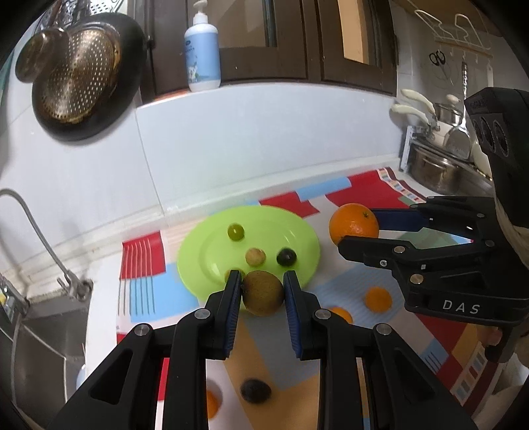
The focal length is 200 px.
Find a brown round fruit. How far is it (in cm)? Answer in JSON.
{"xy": [262, 292], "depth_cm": 10.6}
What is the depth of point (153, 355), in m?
0.06
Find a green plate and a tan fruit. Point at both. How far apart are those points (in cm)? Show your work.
Green plate: pixel (297, 231), depth: about 33.1 cm
Tan fruit: pixel (255, 257), depth: about 27.7 cm
Gap in the image plane: about 7.6 cm
Depth gap = 33.1 - 27.7 = 5.4 cm
Straight-line distance = sqrt(gap in the image plane^2 + depth gap^2) = sqrt(7.6^2 + 5.4^2) = 9.3 cm
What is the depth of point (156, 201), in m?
0.34
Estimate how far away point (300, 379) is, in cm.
16.3
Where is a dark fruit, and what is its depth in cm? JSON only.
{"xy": [255, 390], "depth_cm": 14.0}
